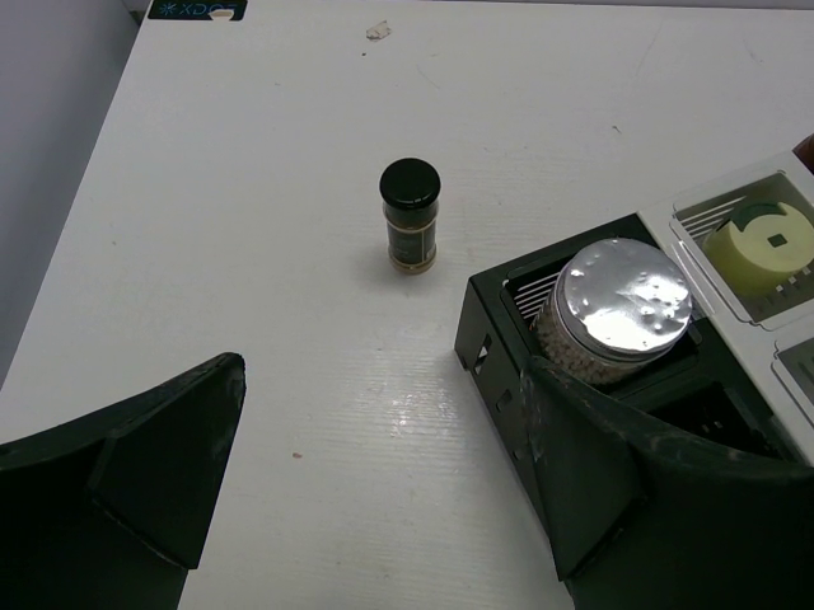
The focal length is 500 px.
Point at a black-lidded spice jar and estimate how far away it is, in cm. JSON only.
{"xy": [411, 181], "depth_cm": 33.3}
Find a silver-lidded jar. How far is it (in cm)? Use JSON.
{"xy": [617, 308], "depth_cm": 21.9}
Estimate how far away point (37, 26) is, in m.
0.466
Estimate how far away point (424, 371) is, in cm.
39.1
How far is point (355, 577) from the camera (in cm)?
33.9
